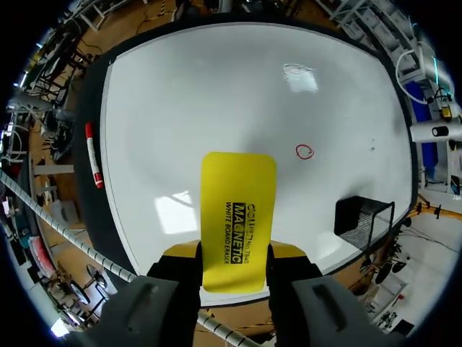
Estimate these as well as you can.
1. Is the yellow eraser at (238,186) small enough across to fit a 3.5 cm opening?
No.
